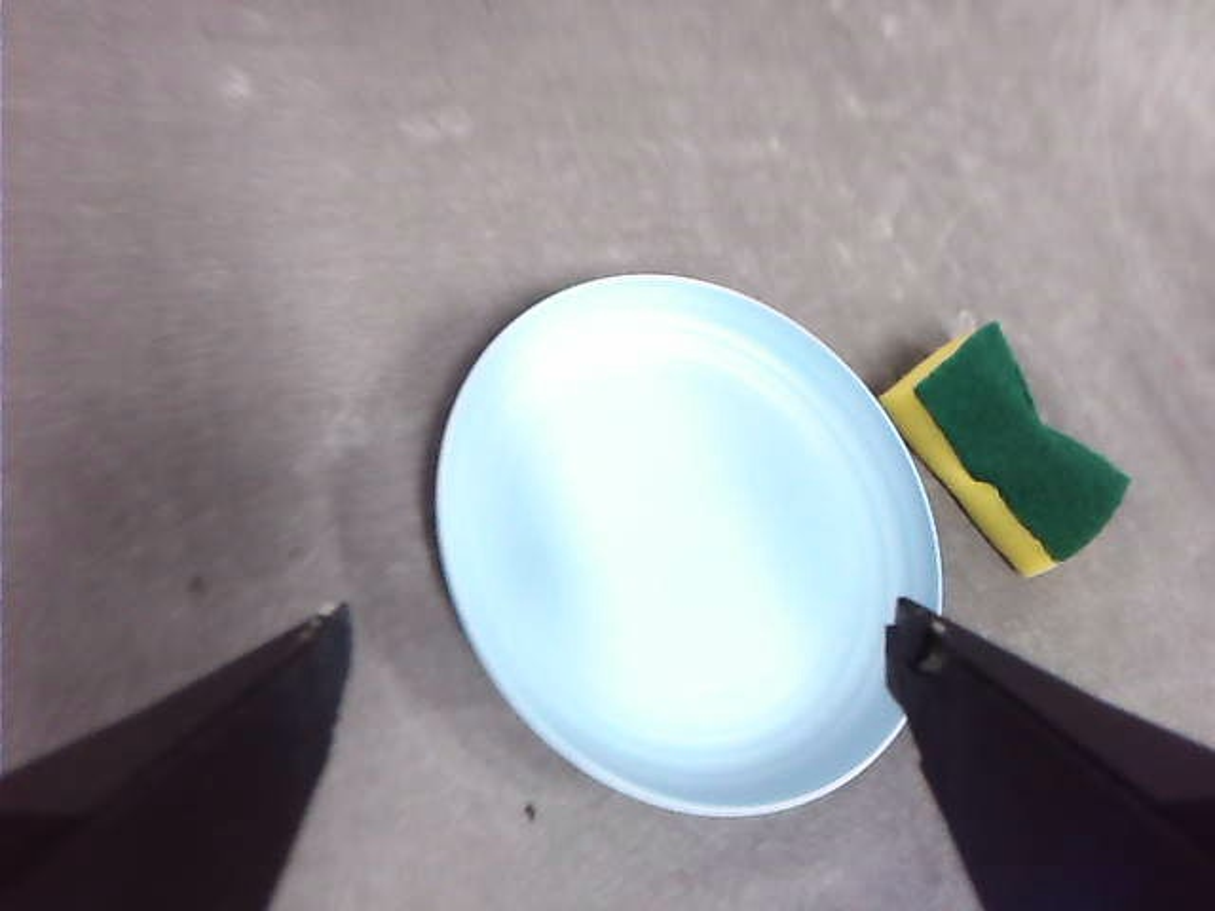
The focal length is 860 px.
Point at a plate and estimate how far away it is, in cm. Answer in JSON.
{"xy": [684, 534], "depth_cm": 32.7}
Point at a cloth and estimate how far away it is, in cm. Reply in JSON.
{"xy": [1016, 458], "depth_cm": 37.9}
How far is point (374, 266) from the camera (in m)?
0.329
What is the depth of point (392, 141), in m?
0.356
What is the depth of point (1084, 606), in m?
0.398
